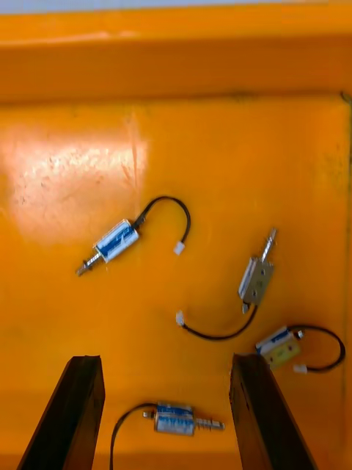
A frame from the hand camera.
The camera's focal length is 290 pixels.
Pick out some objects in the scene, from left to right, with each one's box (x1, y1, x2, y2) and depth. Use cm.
- small metal solenoid: [76, 195, 191, 276], 19.6 cm
- small metal solenoid: [143, 403, 225, 436], 20.6 cm
- small metal solenoid: [238, 228, 277, 314], 19.3 cm

